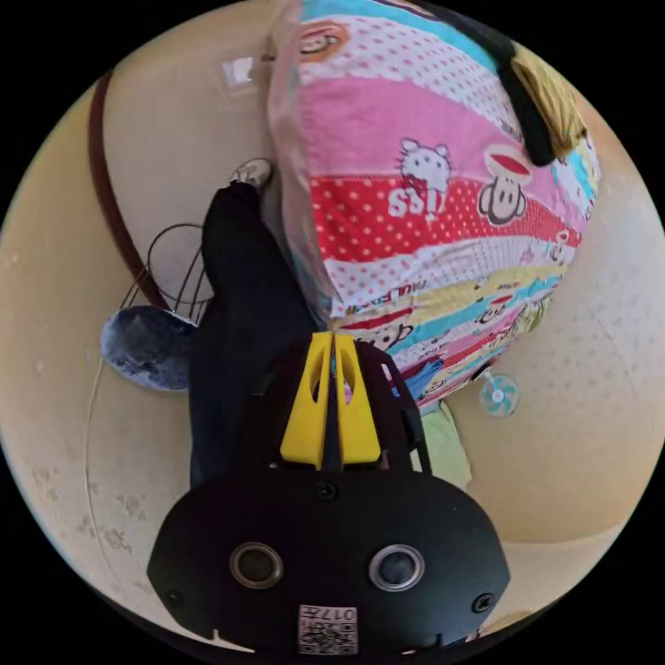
From the viewpoint of this photo, the point at (445,273) is 12.0 inches away.
The camera is separated from the point at (286,423) by 2.8 inches.
Given the point at (433,357) and the point at (384,173), the farther one from the lens is the point at (433,357).
The distance between the camera and the point at (412,199) comes out to 6.9 inches.
The actual distance between the point at (384,173) and the point at (358,286) is close to 5.6 inches.
The estimated depth of the point at (358,286) from the camera is 10.0 inches.
